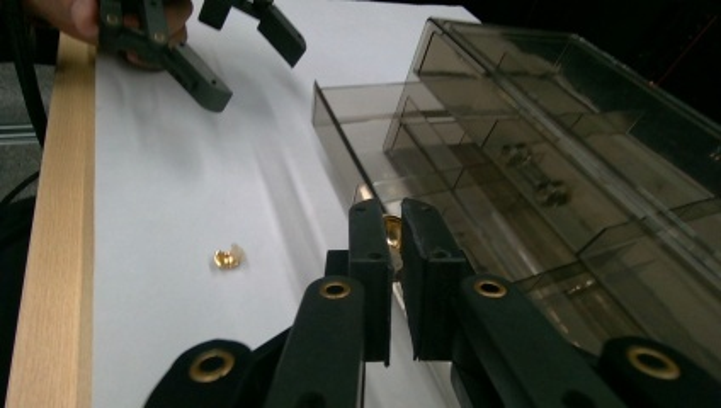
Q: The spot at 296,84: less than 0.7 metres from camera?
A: Yes
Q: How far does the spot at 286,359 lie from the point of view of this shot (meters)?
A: About 0.053 metres
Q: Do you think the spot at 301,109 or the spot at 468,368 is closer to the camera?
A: The spot at 468,368
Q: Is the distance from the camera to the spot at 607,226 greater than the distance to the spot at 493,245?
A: No
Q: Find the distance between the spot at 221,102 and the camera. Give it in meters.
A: About 0.222 metres
